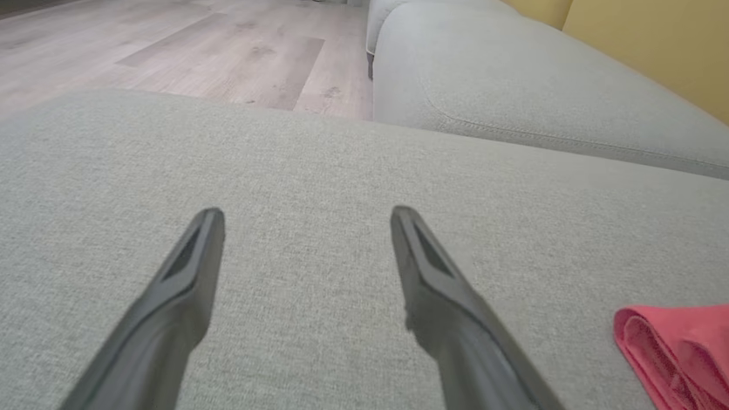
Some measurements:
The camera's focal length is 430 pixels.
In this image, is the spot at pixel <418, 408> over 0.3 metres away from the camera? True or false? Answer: False.
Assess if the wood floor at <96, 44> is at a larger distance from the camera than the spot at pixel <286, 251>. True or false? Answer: True.
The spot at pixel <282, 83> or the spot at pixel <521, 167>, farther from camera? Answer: The spot at pixel <282, 83>.
